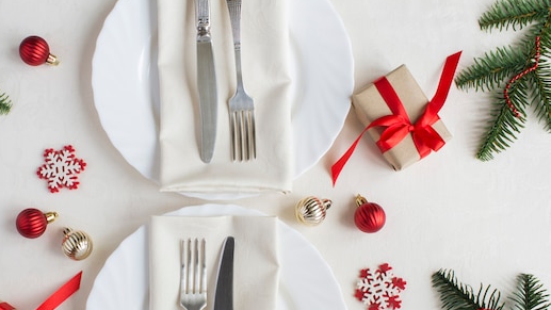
Looking at this photo, what's the depth of the kraft paper gift box at (381, 109)? Tell me briefly.
Estimated at 69.4 cm.
How far off is the red christmas bauble at (33, 222) from the red berry garland at (521, 76)? Tell me briefly.
Just about 48.0 cm.
From this vantage point, how far off is the white snowflake ornament at (379, 289)? Tell me briefly.
About 71.4 cm from the camera.
The red christmas bauble at (33, 222) — depth? Tell me briefly.
It's roughly 70.6 cm from the lens.
distance the kraft paper gift box at (381, 109) and the white snowflake ornament at (379, 289)
Tell me briefly.
Roughly 16.9 cm.
Please determine how far apart pixel (290, 36) and pixel (523, 181) are. Tell me briefly.
26.4 cm
Under 100 cm from the camera, the red berry garland at (521, 76)? Return a boolean.
True
